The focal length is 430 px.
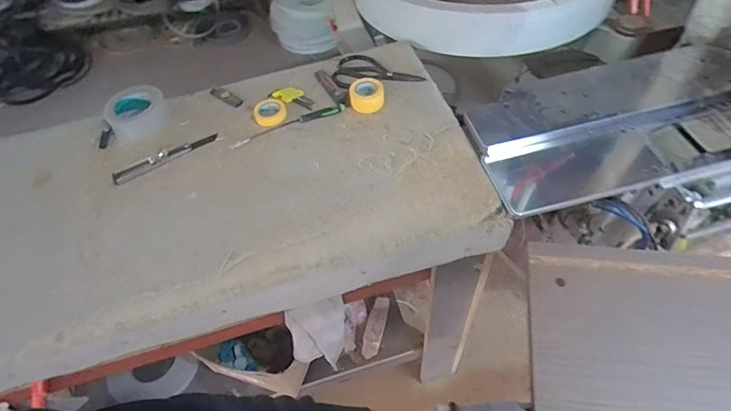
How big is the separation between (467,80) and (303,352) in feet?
5.459

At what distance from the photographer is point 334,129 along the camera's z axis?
831 mm

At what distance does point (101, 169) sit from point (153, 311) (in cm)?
34.5

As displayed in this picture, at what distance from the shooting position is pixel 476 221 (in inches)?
27.31

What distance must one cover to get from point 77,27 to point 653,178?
2.137 meters

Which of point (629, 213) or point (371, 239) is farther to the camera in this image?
point (629, 213)

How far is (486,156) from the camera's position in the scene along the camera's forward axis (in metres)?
0.764

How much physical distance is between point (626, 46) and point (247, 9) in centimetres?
200.4

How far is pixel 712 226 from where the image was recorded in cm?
91.9

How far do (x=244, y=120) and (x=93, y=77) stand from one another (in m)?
1.981

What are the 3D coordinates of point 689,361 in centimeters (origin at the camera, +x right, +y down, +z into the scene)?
(31.7, 15.2, 42.4)

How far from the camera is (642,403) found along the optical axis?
1.376 ft

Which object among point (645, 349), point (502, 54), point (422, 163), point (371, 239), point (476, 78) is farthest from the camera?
point (476, 78)

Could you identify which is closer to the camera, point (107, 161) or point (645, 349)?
point (645, 349)

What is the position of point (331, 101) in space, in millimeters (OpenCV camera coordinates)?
(-69, -209, 871)

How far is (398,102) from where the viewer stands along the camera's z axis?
0.843 metres

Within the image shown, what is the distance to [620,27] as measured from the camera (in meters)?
0.995

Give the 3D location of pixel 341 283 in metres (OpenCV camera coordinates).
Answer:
(-0.039, 0.127, 0.709)

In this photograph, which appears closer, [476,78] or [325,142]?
[325,142]

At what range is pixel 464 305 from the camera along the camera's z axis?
958mm

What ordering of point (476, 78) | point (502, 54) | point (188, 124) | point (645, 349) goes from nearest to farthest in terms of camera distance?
point (645, 349) → point (188, 124) → point (502, 54) → point (476, 78)

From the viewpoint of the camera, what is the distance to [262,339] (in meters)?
1.207

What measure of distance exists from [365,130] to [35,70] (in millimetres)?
1997
